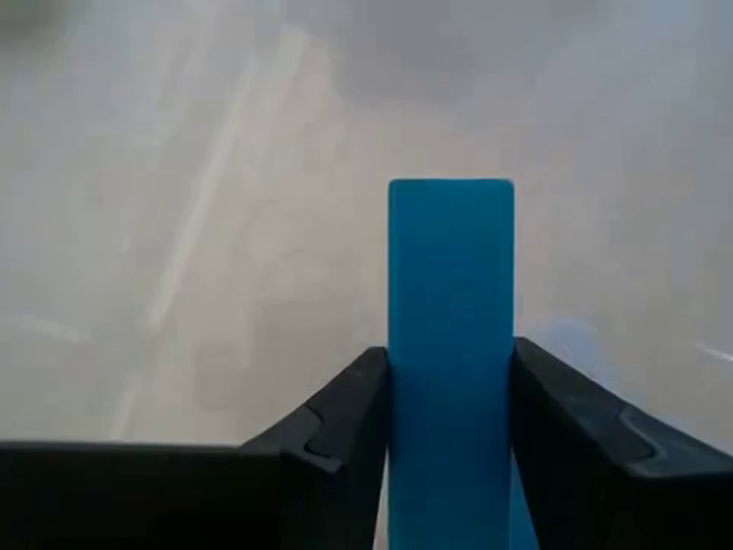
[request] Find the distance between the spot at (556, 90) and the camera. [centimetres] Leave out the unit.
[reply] 27.6
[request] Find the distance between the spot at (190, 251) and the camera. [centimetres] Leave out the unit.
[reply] 23.6
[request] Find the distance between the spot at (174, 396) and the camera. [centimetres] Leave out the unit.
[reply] 22.9
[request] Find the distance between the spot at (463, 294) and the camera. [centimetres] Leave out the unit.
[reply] 9.1
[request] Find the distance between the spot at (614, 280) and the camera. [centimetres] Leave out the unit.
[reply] 27.0
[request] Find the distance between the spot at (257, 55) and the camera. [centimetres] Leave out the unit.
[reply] 25.0
